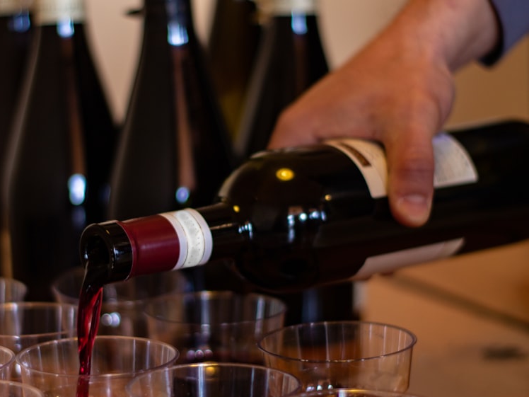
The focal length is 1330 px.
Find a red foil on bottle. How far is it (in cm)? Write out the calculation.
Location: (152, 245)
Opposite edges: (143, 218), (161, 271)
Span in the image = √((161 - 143)² + (271 - 218)²) = 56 px
Physical span ≈ 2.7 cm
Depth = focal length × physical span / span in the image = 1330 × 2.7 / 56 = 64.1 cm
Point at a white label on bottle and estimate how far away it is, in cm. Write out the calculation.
Location: (378, 171)
Opposite edges: (325, 141), (474, 165)
Span in the image = √((474 - 325)² + (165 - 141)²) = 151 px
Physical span ≈ 8.5 cm
Depth = focal length × physical span / span in the image = 1330 × 8.5 / 151 = 74.9 cm
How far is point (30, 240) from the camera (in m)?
0.938
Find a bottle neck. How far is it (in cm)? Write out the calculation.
Location: (163, 241)
Opposite edges: (81, 255), (247, 227)
Span in the image = √((247 - 81)² + (255 - 227)²) = 168 px
Physical span ≈ 8.2 cm
Depth = focal length × physical span / span in the image = 1330 × 8.2 / 168 = 64.9 cm
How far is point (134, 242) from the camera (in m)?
0.637
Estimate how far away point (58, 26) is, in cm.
96.7
